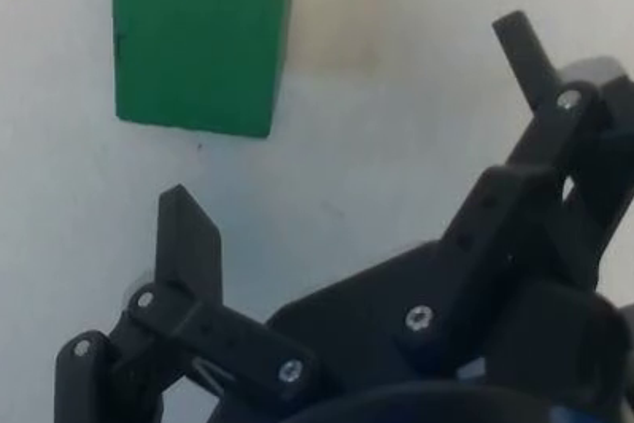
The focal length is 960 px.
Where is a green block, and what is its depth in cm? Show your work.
Position in the image: (202, 21)
Opposite edges: (113, 12), (286, 32)
Apparent size = √((286 - 113)² + (32 - 12)²) = 174 px
True size ≈ 5.0 cm
Distance = focal length · true size / apparent size = 960 · 5.0 / 174 = 27.6 cm
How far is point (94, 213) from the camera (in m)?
0.392
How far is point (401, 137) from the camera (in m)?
0.345
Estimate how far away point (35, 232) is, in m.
0.403
